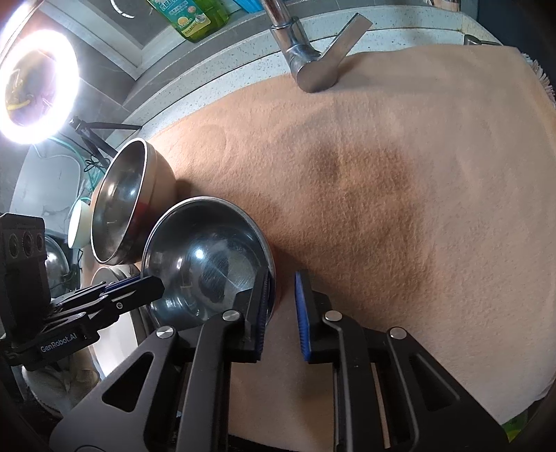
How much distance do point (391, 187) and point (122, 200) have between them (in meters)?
0.29

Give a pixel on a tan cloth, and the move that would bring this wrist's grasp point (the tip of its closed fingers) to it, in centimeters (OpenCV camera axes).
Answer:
(399, 194), offset (8.9, -5.6, 1.3)

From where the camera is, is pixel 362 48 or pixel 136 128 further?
pixel 136 128

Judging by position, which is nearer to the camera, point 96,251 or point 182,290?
point 182,290

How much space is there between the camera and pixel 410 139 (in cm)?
14.5

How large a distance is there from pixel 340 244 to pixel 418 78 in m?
0.19

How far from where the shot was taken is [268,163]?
19.4 centimetres

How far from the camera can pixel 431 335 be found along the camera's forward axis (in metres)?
0.11

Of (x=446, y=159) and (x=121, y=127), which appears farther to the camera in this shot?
(x=121, y=127)

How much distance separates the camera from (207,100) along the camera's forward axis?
337 mm

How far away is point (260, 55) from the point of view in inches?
12.15

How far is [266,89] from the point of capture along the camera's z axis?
22.4cm

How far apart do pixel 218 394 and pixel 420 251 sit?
14.7 centimetres

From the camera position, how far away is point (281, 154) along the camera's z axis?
190mm

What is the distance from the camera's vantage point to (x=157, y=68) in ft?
1.13

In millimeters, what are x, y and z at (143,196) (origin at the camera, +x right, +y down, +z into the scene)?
(-115, -20, 155)

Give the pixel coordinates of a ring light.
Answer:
(35, 83)

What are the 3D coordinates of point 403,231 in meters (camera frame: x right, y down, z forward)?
(0.089, 0.008, 0.135)

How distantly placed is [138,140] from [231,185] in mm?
123
